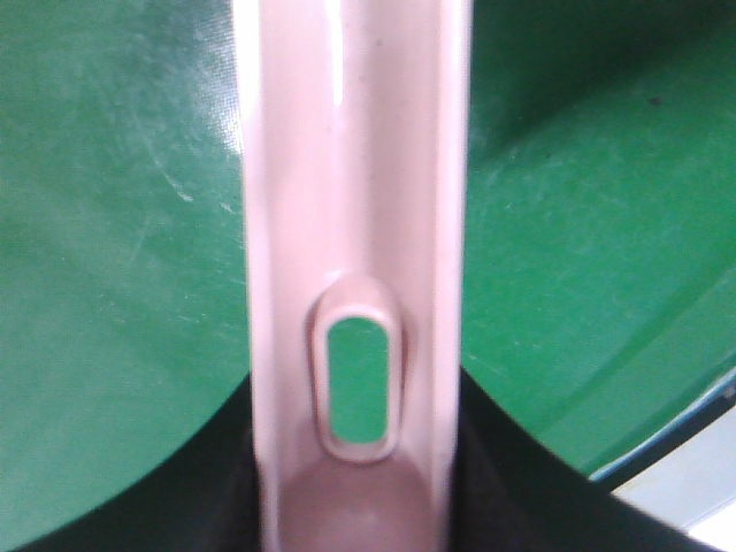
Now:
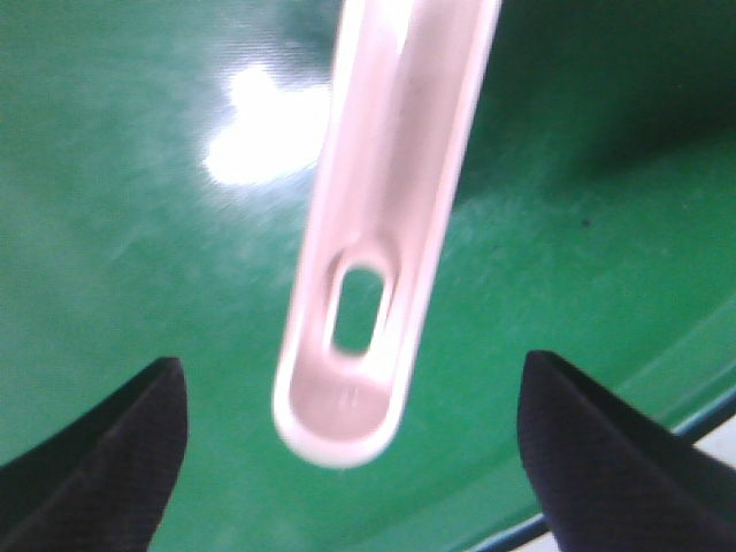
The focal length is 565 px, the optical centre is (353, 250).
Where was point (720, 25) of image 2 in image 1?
out of view
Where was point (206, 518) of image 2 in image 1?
hidden
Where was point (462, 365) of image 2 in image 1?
[533, 297]
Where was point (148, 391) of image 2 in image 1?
on the gripper
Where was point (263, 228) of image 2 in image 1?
hidden
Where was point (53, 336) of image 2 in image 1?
[99, 346]
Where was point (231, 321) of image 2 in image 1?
hidden
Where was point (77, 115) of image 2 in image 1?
[52, 111]
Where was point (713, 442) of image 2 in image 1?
out of view
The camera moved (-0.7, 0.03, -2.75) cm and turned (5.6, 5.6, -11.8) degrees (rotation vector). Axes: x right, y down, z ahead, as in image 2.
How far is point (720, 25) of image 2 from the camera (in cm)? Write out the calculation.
Match in image 1: out of view, so can't triangulate
Estimated depth: about 16.9 cm
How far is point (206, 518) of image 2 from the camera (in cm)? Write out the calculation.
Match in image 1: hidden, so can't triangulate
Estimated depth: about 31.9 cm
